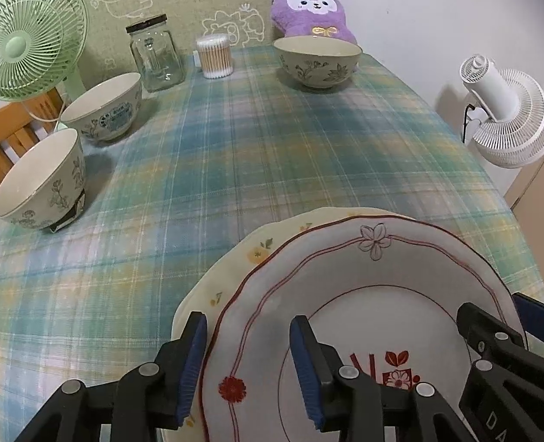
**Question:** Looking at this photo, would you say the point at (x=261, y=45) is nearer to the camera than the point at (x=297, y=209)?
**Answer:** No.

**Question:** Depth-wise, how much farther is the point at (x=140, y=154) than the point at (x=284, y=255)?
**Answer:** 0.152 m.

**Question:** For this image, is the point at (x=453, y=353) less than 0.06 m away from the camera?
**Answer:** No.

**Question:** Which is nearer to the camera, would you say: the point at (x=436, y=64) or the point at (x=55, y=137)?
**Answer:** The point at (x=55, y=137).

